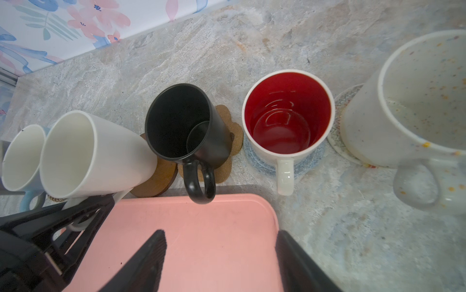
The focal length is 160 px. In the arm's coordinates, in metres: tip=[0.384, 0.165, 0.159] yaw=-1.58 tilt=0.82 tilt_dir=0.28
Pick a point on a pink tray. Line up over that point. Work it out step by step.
Pink tray: pixel (220, 235)
Going straight down, the gripper lands at: (249, 216)
Gap right in the picture ≈ -0.040 m
Gap up in the picture ≈ -0.023 m
Picture right, in the arm's axes = (cos(yaw), sin(yaw)) = (cos(-1.58), sin(-1.58)) = (-0.009, -1.000)
Picture up, in the arm's axes = (-sin(yaw), cos(yaw)) = (1.000, -0.009)
Move = gap right × picture right + gap up × picture up = -0.040 × (-0.009, -1.000) + (-0.023) × (1.000, -0.009) = (-0.023, 0.040) m
Target = tip + move = (0.384, 0.165) + (-0.023, 0.040) = (0.361, 0.205) m
Length of the move = √((-0.023)² + 0.040²) = 0.046 m
Lined up before moving (within 0.02 m)? 0.046 ≥ 0.02, so no
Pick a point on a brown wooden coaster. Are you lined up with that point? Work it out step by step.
Brown wooden coaster: pixel (222, 172)
Going straight down, the gripper lands at: (249, 216)
Gap right in the picture ≈ -0.037 m
Gap up in the picture ≈ 0.057 m
Picture right, in the arm's axes = (cos(yaw), sin(yaw)) = (cos(-1.58), sin(-1.58)) = (-0.009, -1.000)
Picture up, in the arm's axes = (-sin(yaw), cos(yaw)) = (1.000, -0.009)
Move = gap right × picture right + gap up × picture up = -0.037 × (-0.009, -1.000) + 0.057 × (1.000, -0.009) = (0.057, 0.036) m
Target = tip + move = (0.384, 0.165) + (0.057, 0.036) = (0.441, 0.201) m
Length of the move = √(0.057² + 0.036²) = 0.067 m
Lined up (within 0.02 m)? 0.067 ≥ 0.02, so no
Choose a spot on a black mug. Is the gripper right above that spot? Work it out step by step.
Black mug: pixel (188, 137)
Going straight down, the gripper lands at: (249, 216)
Gap right in the picture ≈ -0.090 m
Gap up in the picture ≈ 0.112 m
Picture right, in the arm's axes = (cos(yaw), sin(yaw)) = (cos(-1.58), sin(-1.58)) = (-0.009, -1.000)
Picture up, in the arm's axes = (-sin(yaw), cos(yaw)) = (1.000, -0.009)
Move = gap right × picture right + gap up × picture up = -0.090 × (-0.009, -1.000) + 0.112 × (1.000, -0.009) = (0.113, 0.089) m
Target = tip + move = (0.384, 0.165) + (0.113, 0.089) = (0.497, 0.254) m
Length of the move = √(0.113² + 0.089²) = 0.144 m
Lined up (within 0.02 m)? 0.144 ≥ 0.02, so no
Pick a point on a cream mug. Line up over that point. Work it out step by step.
Cream mug: pixel (413, 114)
Going straight down, the gripper lands at: (249, 216)
Gap right in the picture ≈ 0.195 m
Gap up in the picture ≈ 0.105 m
Picture right, in the arm's axes = (cos(yaw), sin(yaw)) = (cos(-1.58), sin(-1.58)) = (-0.009, -1.000)
Picture up, in the arm's axes = (-sin(yaw), cos(yaw)) = (1.000, -0.009)
Move = gap right × picture right + gap up × picture up = 0.195 × (-0.009, -1.000) + 0.105 × (1.000, -0.009) = (0.103, -0.196) m
Target = tip + move = (0.384, 0.165) + (0.103, -0.196) = (0.487, -0.031) m
Length of the move = √(0.103² + (-0.196)²) = 0.221 m
Lined up before moving (within 0.02 m)? 0.221 ≥ 0.02, so no
